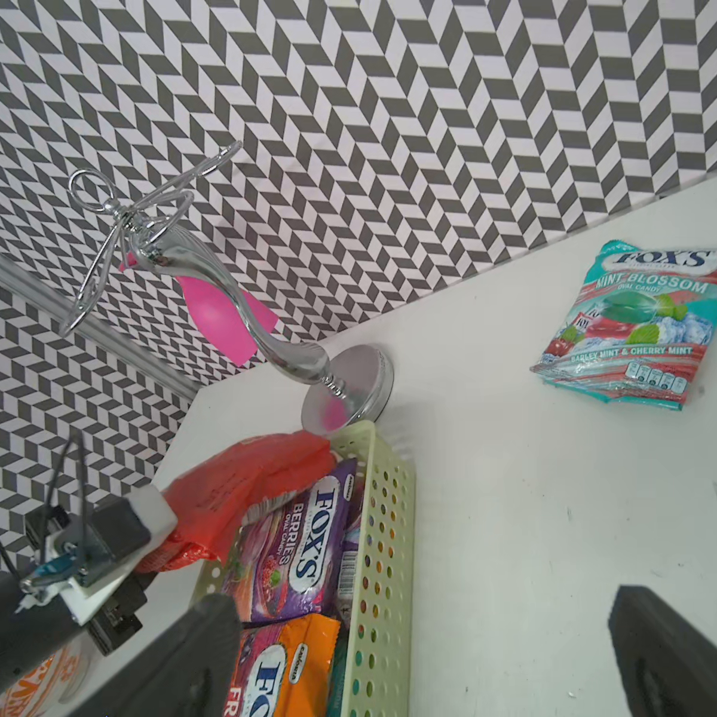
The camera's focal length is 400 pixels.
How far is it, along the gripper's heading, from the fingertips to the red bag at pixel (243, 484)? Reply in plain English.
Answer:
Looks like 185mm.
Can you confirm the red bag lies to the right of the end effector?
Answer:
No.
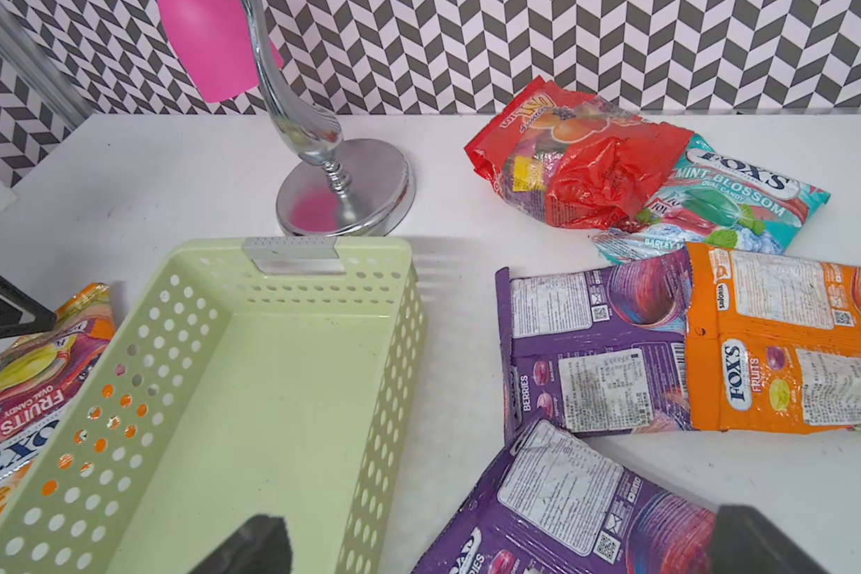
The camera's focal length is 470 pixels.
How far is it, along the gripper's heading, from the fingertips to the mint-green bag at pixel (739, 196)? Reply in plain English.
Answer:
Looks like 325mm.
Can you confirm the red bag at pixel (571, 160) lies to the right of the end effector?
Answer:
Yes.
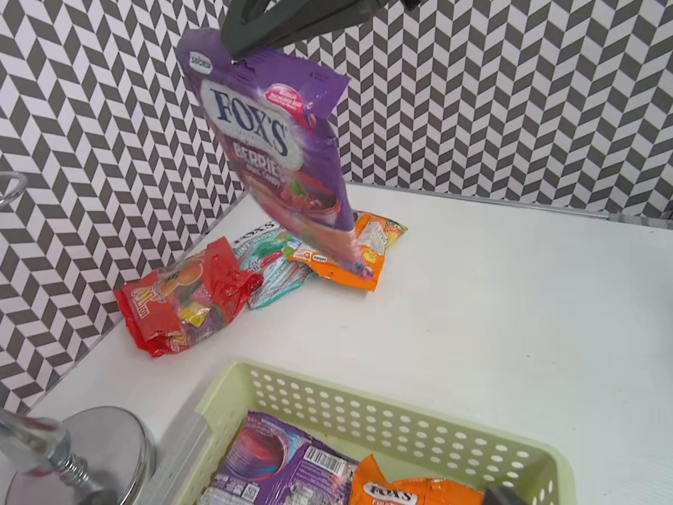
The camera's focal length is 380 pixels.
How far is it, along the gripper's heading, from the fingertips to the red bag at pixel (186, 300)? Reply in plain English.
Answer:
Looks like 356mm.
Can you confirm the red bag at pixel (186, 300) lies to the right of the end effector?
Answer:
No.
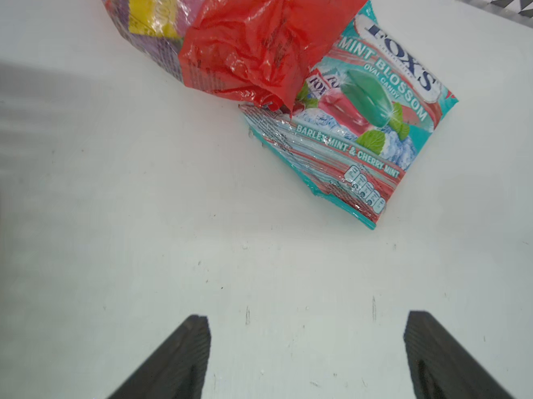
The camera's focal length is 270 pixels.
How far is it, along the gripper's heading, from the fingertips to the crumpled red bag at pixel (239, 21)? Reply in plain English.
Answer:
Looks like 120mm.
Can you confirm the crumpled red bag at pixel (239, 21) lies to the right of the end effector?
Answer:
No.
